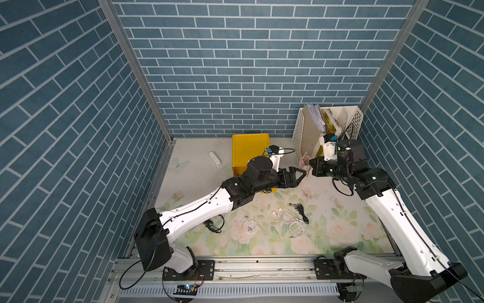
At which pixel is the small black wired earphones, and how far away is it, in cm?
(299, 207), 92.2 cm
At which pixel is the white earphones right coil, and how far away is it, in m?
(296, 228), 0.858 m
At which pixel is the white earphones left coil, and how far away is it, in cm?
(249, 225), 86.6 cm
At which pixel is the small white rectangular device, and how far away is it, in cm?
(216, 160), 108.3 cm
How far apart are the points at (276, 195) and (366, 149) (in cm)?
59.3
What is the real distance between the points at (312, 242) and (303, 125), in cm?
56.4
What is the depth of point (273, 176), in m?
0.606
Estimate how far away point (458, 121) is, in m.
0.599
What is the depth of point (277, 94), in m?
1.026
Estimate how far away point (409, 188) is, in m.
0.780
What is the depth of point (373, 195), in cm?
44.8
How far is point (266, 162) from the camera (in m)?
0.543
